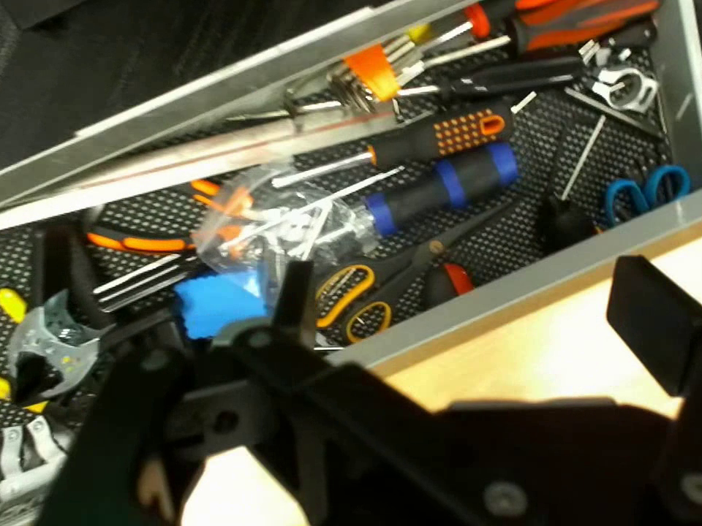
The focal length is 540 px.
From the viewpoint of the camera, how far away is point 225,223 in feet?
1.407

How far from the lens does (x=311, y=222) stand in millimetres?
432

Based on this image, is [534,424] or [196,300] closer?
[534,424]

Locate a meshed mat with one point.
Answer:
(539, 156)

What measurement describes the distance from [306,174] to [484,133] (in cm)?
14.5

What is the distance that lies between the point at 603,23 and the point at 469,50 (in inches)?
4.05

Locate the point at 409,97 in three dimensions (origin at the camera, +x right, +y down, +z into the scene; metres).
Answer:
(0.046, -0.129, 0.417)

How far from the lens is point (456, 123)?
41.7cm

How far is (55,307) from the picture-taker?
0.406 metres

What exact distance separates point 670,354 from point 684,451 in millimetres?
59

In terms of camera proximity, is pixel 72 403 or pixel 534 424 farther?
pixel 72 403

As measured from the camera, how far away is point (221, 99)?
0.373 metres

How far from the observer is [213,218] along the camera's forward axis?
0.430 metres

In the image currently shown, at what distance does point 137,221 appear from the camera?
1.416 feet

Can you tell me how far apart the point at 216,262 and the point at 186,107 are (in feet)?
0.398

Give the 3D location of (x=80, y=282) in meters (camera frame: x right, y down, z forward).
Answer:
(-0.204, 0.015, 0.422)

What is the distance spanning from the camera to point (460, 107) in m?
0.422
